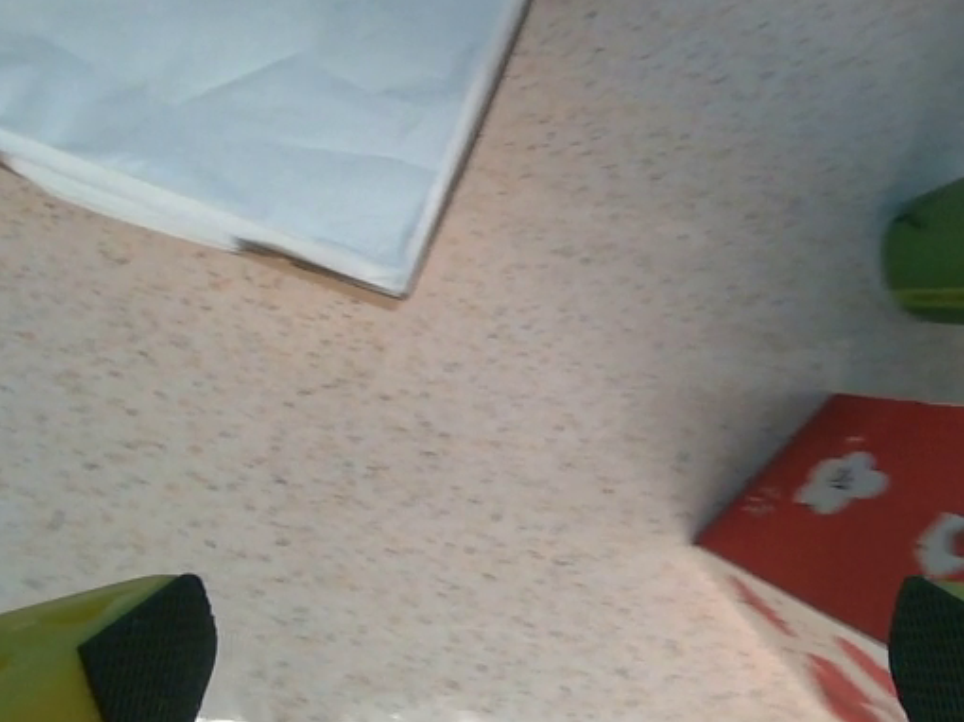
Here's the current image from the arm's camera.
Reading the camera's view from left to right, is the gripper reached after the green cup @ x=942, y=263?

No

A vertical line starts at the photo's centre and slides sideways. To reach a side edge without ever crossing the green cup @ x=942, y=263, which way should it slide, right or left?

Left

